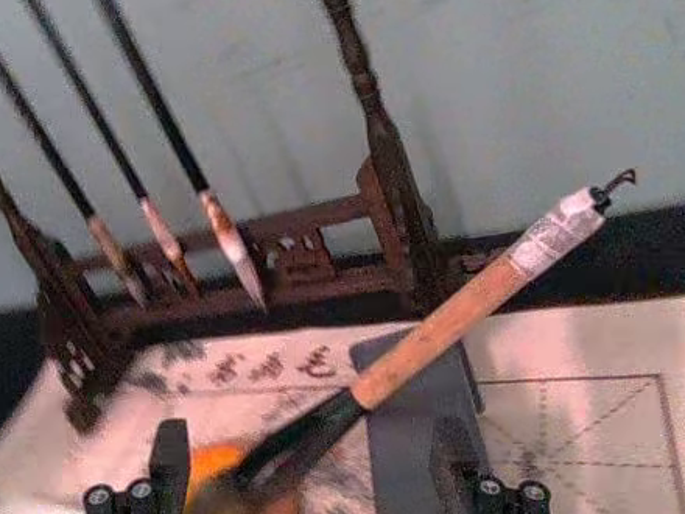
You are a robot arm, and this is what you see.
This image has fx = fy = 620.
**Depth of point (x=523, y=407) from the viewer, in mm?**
308

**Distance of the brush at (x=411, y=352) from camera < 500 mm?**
Yes.

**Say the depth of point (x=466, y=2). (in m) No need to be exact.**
0.36

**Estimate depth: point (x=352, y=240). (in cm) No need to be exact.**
48

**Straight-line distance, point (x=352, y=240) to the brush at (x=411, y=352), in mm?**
249

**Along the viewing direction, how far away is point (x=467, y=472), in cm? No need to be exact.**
15

